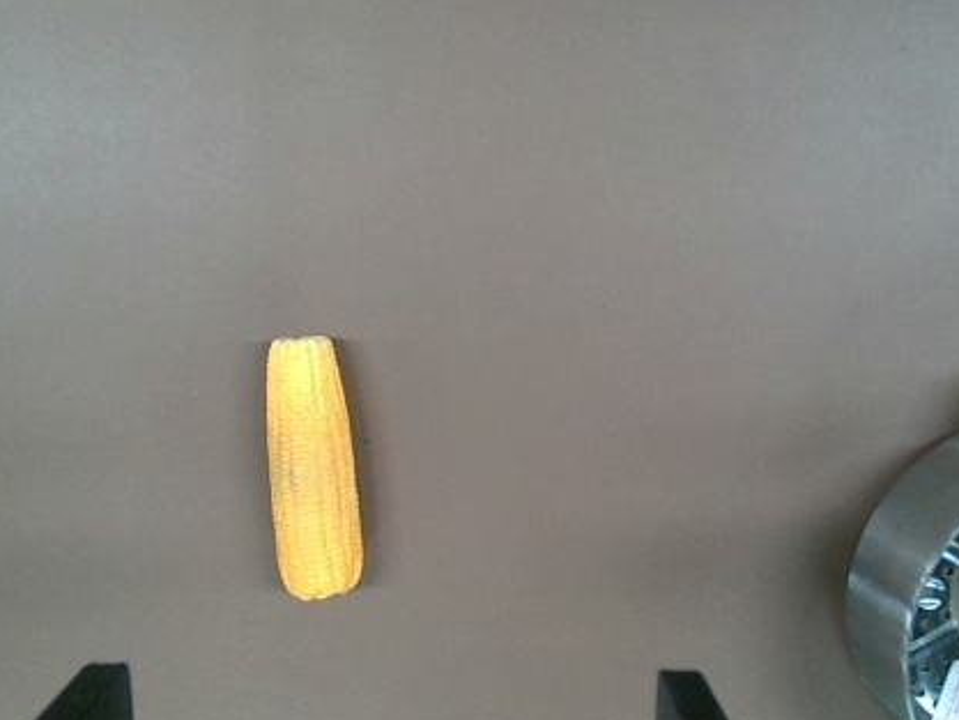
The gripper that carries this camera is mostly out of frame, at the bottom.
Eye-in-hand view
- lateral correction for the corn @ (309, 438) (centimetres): left: 7.2
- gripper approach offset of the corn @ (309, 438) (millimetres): 340
